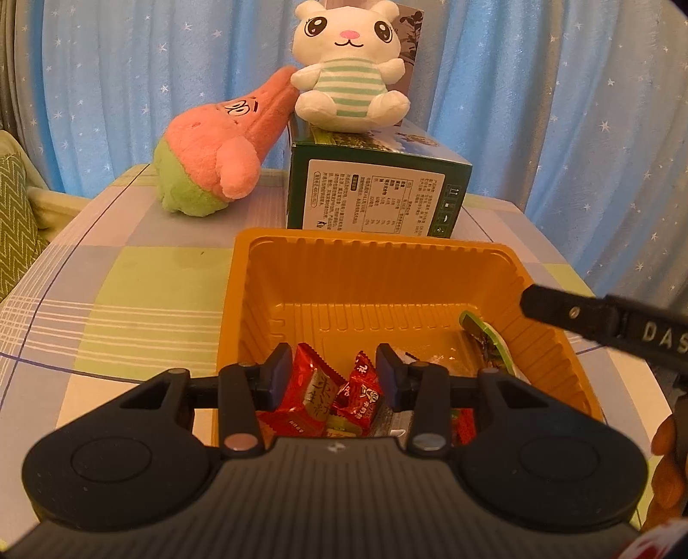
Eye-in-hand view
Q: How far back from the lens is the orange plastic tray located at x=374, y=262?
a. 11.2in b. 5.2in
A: a
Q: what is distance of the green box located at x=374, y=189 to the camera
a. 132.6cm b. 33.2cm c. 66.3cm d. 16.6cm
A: b
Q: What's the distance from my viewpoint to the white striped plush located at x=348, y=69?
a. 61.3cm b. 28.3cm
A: b
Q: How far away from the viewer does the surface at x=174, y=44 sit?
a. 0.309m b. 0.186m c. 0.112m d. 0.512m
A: d
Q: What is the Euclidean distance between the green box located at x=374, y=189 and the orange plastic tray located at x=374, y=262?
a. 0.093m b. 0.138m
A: a
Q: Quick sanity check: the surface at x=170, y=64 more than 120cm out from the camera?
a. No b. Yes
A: a
